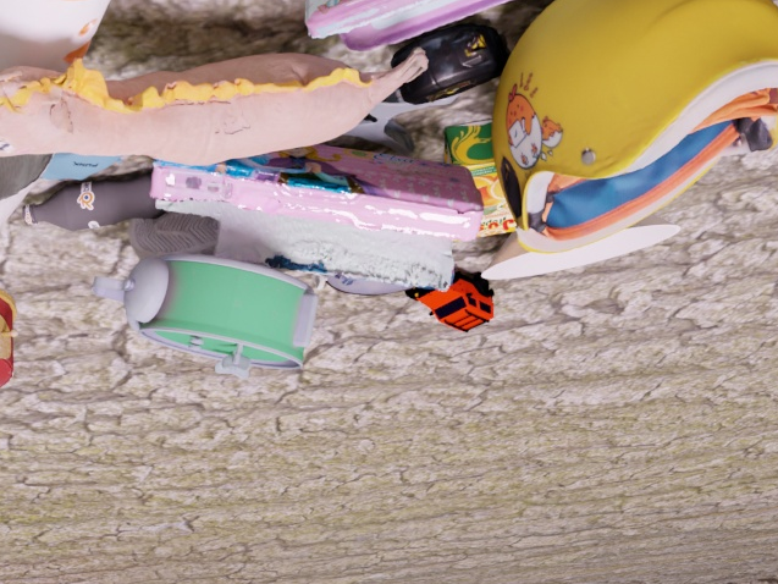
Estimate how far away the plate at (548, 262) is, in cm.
98.9
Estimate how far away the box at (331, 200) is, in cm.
80.7
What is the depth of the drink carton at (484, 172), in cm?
91.5
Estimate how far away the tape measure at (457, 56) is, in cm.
75.6
